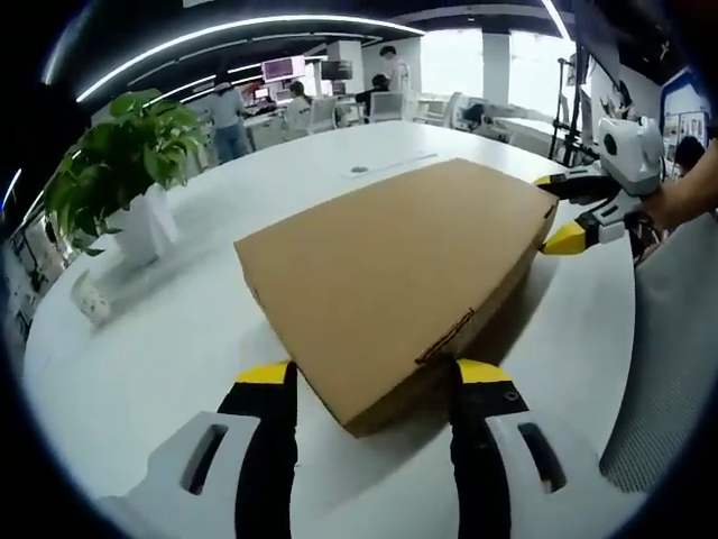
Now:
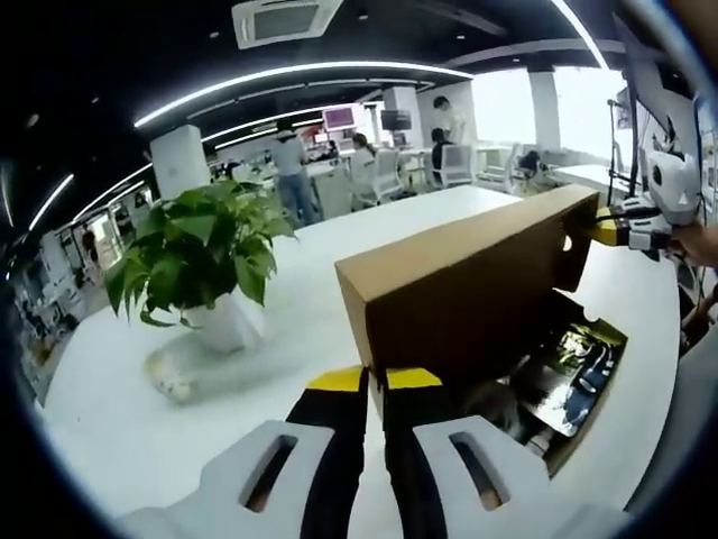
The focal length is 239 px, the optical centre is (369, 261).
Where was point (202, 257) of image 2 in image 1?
[122, 161]
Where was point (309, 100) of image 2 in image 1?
[251, 56]
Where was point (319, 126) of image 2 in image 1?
[259, 82]
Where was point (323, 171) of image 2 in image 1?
[260, 121]
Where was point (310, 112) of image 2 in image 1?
[251, 68]
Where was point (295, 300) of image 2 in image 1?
[208, 211]
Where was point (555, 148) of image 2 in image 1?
[503, 104]
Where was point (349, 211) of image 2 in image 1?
hidden
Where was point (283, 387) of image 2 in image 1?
[183, 280]
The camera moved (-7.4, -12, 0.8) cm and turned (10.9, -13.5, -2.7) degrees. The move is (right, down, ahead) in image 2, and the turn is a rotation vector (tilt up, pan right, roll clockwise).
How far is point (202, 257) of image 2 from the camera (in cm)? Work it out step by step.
In image 1: (122, 161)
Lens distortion: too large to triangulate
Estimated depth ≈ 28.2 cm
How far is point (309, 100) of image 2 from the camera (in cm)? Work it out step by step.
In image 1: (251, 56)
Lens distortion: too large to triangulate
Estimated depth ≈ 520.3 cm
